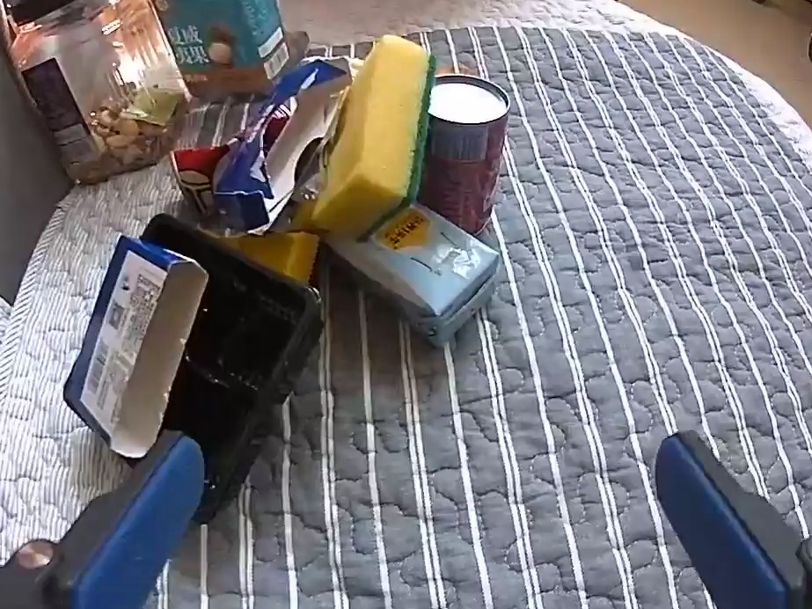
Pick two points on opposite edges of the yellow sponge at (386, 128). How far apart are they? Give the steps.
True span ≈ 10.1 cm
Edge pixels: (347, 238), (416, 45)
Span in pixels = √((416 - 347)² + (238 - 45)²) = 205 px
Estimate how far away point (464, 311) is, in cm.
27.2
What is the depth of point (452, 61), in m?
0.427
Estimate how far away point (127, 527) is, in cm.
7.5
